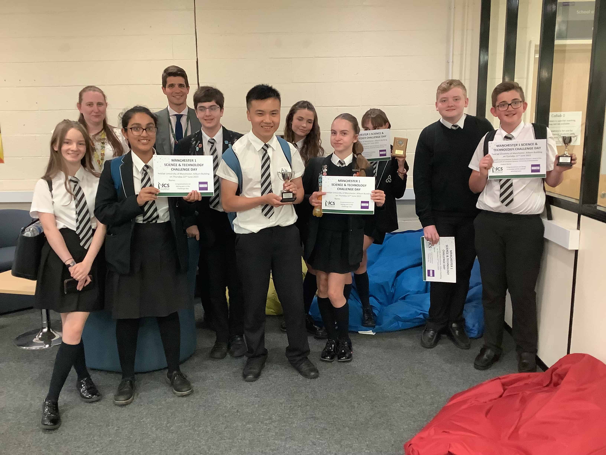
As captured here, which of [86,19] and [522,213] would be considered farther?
[86,19]

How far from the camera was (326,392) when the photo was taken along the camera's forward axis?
103 inches

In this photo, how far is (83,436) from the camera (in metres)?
2.28

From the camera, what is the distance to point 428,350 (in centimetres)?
313

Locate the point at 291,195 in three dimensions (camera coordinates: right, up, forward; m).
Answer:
(-0.06, 0.16, 2.48)

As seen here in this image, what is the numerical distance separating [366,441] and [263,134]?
1.58 meters

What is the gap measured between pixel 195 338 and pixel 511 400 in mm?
1903

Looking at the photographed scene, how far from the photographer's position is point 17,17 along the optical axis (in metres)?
4.36

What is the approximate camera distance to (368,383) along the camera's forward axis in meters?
2.71

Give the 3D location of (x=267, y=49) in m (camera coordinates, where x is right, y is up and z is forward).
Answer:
(-0.32, 1.62, 4.45)

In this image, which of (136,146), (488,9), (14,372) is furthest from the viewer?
(488,9)

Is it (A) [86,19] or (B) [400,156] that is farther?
(A) [86,19]

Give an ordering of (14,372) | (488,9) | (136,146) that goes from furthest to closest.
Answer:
(488,9), (14,372), (136,146)

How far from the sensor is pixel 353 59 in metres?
4.47

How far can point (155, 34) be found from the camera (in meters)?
4.41

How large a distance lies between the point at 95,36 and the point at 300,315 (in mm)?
3322

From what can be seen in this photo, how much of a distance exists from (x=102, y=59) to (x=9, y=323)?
240cm

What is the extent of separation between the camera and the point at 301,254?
109 inches

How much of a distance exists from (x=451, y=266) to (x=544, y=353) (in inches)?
27.6

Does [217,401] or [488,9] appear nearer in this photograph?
[217,401]

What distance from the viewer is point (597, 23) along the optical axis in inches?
90.1

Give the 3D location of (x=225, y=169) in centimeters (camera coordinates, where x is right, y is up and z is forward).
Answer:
(-41, 31, 257)

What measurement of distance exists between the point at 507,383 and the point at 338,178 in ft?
4.24
